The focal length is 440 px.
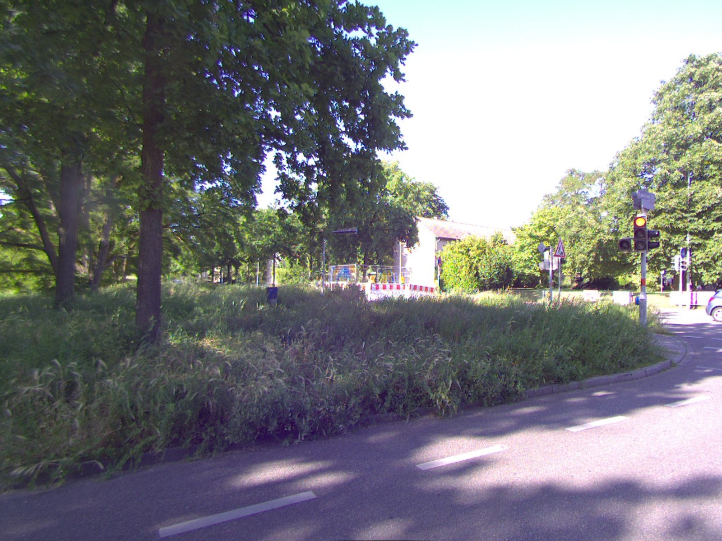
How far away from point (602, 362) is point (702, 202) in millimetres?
26410

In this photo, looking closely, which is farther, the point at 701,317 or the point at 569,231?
the point at 569,231

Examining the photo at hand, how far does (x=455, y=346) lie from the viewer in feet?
20.5

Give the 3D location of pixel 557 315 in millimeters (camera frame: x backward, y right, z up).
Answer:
(-7767, 3518, -784)

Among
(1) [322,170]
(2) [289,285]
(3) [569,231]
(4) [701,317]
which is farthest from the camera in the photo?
(3) [569,231]

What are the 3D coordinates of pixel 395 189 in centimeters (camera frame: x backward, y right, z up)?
(-3195, 252, 562)

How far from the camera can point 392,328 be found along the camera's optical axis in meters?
7.33

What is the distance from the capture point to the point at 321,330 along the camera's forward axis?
6384mm

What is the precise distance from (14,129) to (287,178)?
448 cm

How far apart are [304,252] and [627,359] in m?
32.7

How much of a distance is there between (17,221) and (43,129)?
44.9ft

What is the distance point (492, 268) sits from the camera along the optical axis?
1763 inches

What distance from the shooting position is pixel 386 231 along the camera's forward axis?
103 ft

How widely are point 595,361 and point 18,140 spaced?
10622 millimetres

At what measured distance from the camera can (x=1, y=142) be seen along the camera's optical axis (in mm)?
16625

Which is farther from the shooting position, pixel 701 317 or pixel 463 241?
pixel 463 241

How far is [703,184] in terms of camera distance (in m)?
26.2

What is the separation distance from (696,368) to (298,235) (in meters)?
38.1

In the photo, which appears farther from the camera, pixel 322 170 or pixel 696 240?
pixel 696 240

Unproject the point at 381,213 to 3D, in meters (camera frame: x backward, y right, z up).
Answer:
(-35.11, 1.61, 4.36)

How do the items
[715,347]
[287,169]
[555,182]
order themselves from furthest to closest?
[555,182] → [715,347] → [287,169]

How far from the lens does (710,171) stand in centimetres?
2679

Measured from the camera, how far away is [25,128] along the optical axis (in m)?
7.43
